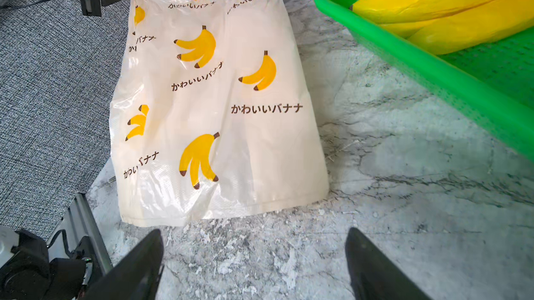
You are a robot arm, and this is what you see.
Q1. Is the bag at (216, 149) further left than the gripper is?
A1. yes

Q2. Do we move right or left to line up with the banana at (203, 44)?
A2. left

Q3. Is 70 cm more than the distance from the fingertips to the green basket at (503, 81)?
A3. yes

Q4. How far does the TCP still need to travel forward to reach the level of the banana at (203, 44)?
A4. 26.7 cm

